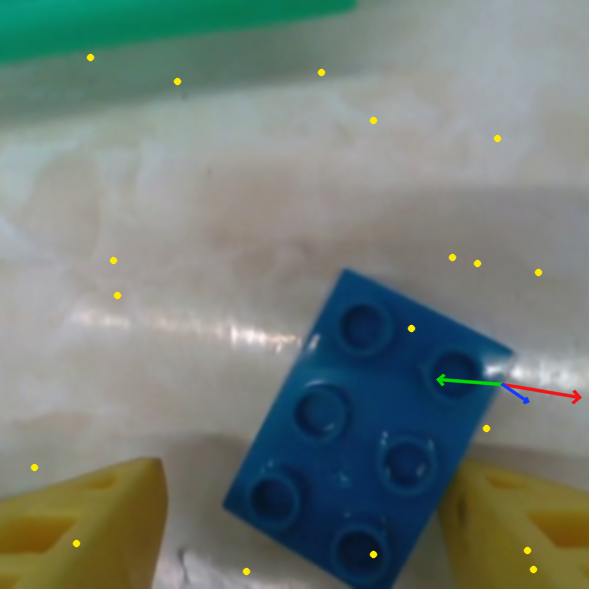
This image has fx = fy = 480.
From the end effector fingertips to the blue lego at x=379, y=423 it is 2.2 centimetres.
